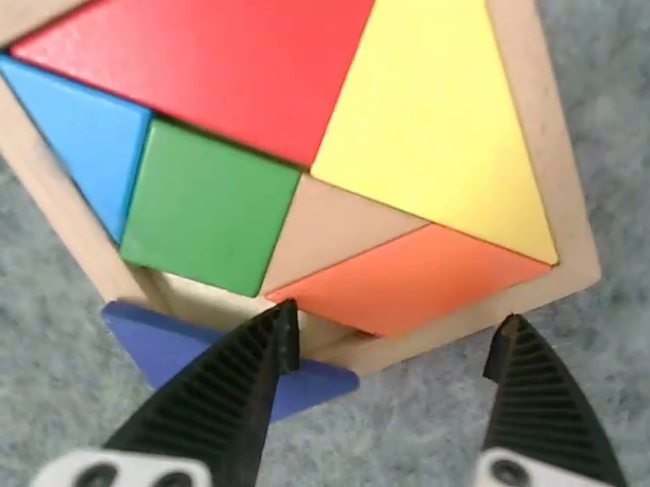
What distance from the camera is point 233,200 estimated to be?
0.362ft

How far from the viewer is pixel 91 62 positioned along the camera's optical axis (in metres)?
0.101

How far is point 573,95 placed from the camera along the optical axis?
119mm

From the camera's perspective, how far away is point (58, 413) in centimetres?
14.3

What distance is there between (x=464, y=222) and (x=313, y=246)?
39 mm

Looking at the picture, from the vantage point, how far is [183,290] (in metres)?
0.128

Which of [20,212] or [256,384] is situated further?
[20,212]

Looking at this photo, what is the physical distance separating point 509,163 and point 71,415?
0.483ft

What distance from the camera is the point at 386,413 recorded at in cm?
15.0

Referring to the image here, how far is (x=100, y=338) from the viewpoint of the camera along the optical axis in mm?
135

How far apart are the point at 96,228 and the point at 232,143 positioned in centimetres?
4.0

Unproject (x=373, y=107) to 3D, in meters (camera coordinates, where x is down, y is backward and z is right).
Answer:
(-0.030, -0.107, 0.012)

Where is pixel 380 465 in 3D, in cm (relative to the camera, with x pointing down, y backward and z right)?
(7.7, -15.7, 2.1)

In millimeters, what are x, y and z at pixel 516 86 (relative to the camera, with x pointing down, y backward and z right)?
(-35, -107, 46)

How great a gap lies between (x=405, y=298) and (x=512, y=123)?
5.1 cm

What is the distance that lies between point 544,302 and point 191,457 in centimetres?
9.8

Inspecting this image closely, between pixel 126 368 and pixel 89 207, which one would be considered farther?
pixel 126 368

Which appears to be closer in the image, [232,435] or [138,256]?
[232,435]

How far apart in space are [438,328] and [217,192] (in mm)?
70

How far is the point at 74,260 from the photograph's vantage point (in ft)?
0.415

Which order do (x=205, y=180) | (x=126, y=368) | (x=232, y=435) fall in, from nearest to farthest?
(x=232, y=435) < (x=205, y=180) < (x=126, y=368)

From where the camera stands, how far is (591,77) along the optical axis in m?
0.117

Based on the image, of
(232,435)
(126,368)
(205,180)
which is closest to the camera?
(232,435)
